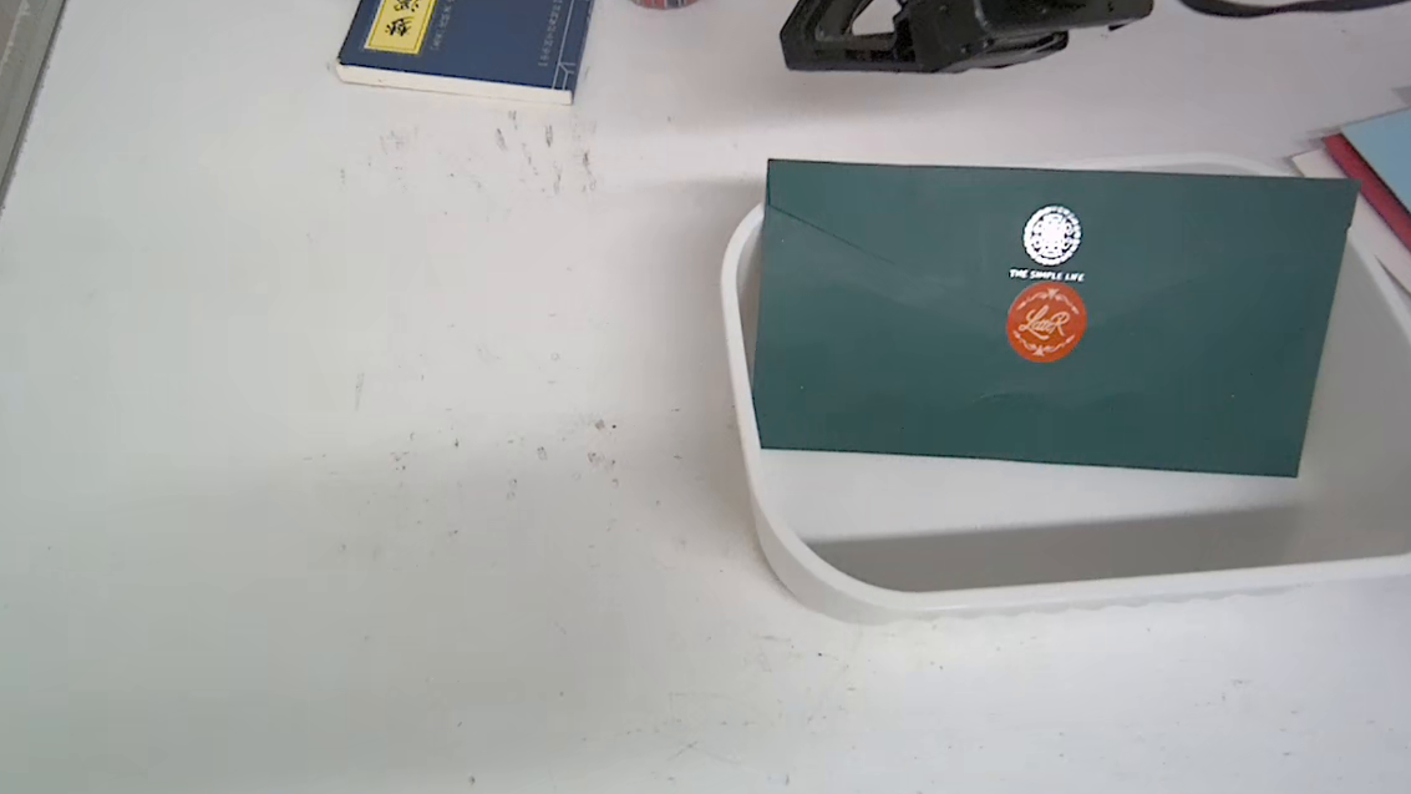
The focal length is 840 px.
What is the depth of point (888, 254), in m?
0.306
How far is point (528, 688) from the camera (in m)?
0.312
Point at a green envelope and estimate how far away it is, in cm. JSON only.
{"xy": [1070, 317], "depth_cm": 30.8}
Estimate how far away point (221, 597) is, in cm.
33.0
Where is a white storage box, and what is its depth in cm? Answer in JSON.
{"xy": [888, 535], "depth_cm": 33.3}
